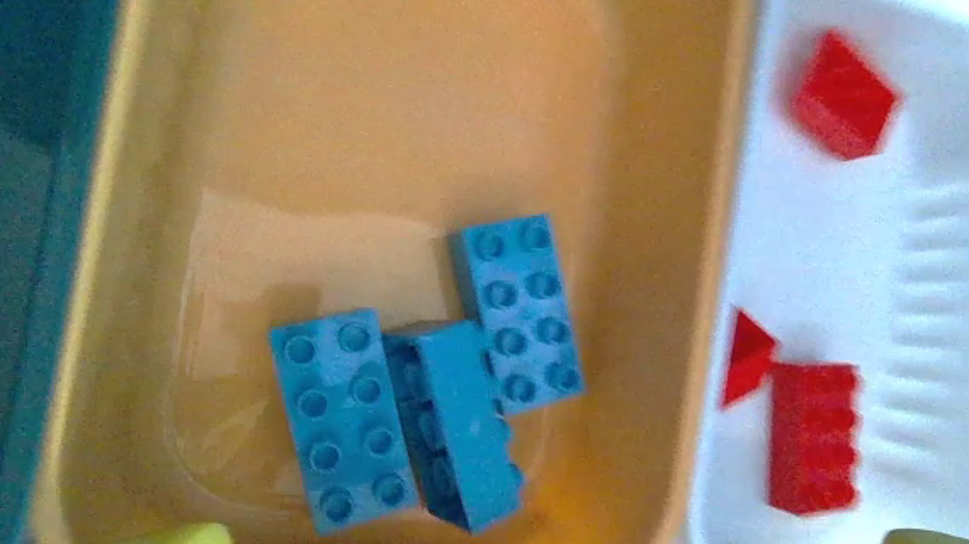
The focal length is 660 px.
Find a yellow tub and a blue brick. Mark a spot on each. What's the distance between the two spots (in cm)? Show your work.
Yellow tub: pixel (345, 89), depth ≈ 21.7 cm
Blue brick: pixel (330, 357), depth ≈ 19.7 cm
Offset in the image plane ≈ 8.7 cm
Depth offset = 21.7 − 19.7 = 2.0 cm
Distance = √(offset in the image plane² + depth offset²) = √(8.7² + 2.0²) = 8.9 cm
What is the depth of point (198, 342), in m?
0.199
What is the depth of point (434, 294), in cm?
23.0
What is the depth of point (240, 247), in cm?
20.4
